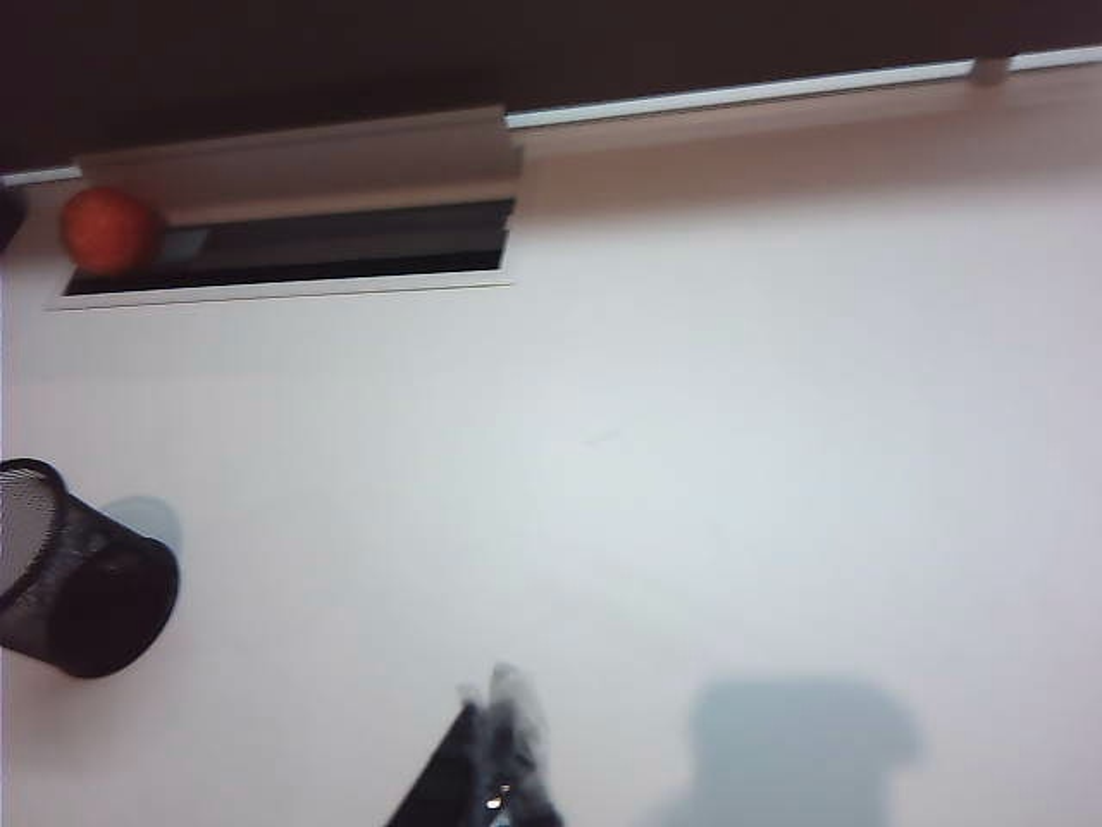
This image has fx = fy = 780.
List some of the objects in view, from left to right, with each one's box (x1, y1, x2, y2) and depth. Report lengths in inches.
black mesh pen holder: [0, 458, 179, 677]; 15.7 in
red ball: [62, 186, 164, 276]; 23.7 in

